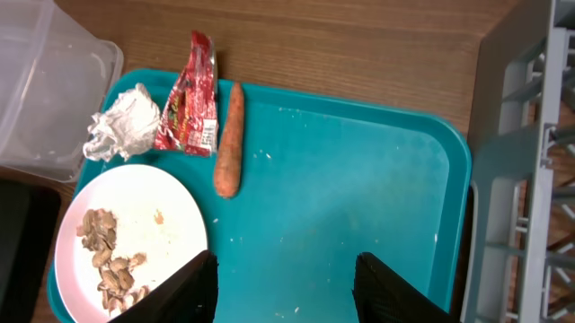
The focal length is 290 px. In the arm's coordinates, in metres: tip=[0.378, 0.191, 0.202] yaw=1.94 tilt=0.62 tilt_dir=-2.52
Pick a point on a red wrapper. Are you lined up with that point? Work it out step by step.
Red wrapper: pixel (186, 134)
Spot straight below the gripper: (321, 229)
Error right in the image ~ -0.150 m
Error up in the image ~ 0.103 m
Image right, in the arm's axes = (cos(yaw), sin(yaw)) = (cos(1.94), sin(1.94)) = (-0.361, 0.933)
Image up, in the arm's axes = (-sin(yaw), cos(yaw)) = (-0.933, -0.361)
Move = error right * image right + error up * image up = -0.150 * (-0.361, 0.933) + 0.103 * (-0.933, -0.361) = (-0.042, -0.177) m
New position = tip + move = (0.378, 0.191) + (-0.042, -0.177) = (0.336, 0.014) m
Length of the move = sqrt((-0.042)**2 + (-0.177)**2) = 0.182 m
Lined up (within 0.02 m)? 0.182 >= 0.02, so no
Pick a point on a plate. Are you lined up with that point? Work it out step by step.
Plate: pixel (135, 191)
Spot straight below the gripper: (321, 229)
Error right in the image ~ -0.212 m
Error up in the image ~ 0.039 m
Image right, in the arm's axes = (cos(yaw), sin(yaw)) = (cos(1.94), sin(1.94)) = (-0.361, 0.933)
Image up, in the arm's axes = (-sin(yaw), cos(yaw)) = (-0.933, -0.361)
Move = error right * image right + error up * image up = -0.212 * (-0.361, 0.933) + 0.039 * (-0.933, -0.361) = (0.040, -0.212) m
New position = tip + move = (0.378, 0.191) + (0.040, -0.212) = (0.418, -0.021) m
Length of the move = sqrt(0.040**2 + (-0.212)**2) = 0.216 m
Lined up (within 0.02 m)? 0.216 >= 0.02, so no
